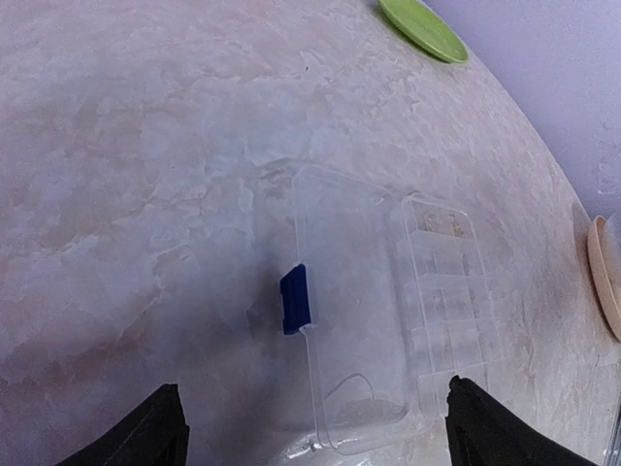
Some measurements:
Q: Which lies at a shorter distance from the camera: the surface at x=590, y=373 or the surface at x=422, y=334?
A: surface at x=422, y=334
Q: For this image, determine the depth of the surface at x=402, y=68. Use centimetres.
A: 30.4
Q: Out of the surface at x=463, y=409 and the surface at x=550, y=286, which one is the farther away?
A: surface at x=550, y=286
Q: Depth to the surface at x=36, y=140, please. Use centimetres.
A: 12.3
Q: How much is the distance from the surface at x=463, y=409 to the surface at x=550, y=286, in centimetres?
A: 26.2
